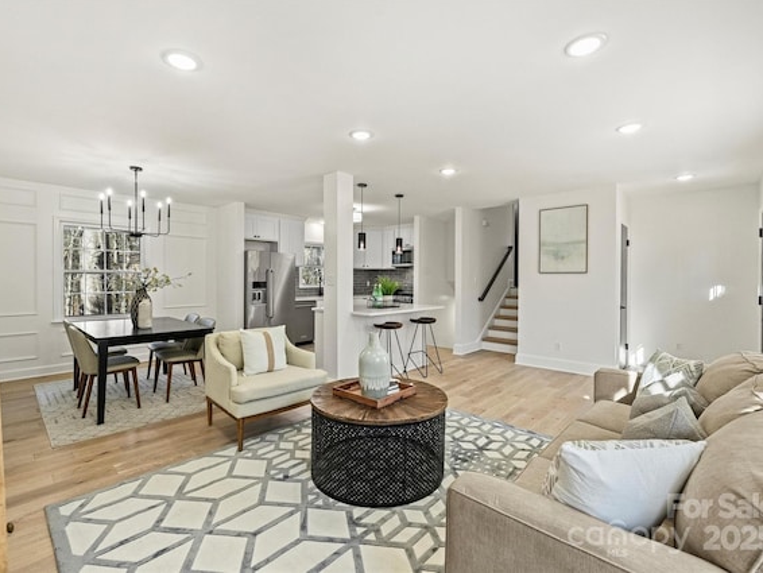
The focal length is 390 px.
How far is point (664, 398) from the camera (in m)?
1.905
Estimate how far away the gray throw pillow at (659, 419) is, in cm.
141.9
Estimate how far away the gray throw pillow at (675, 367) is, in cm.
219.3
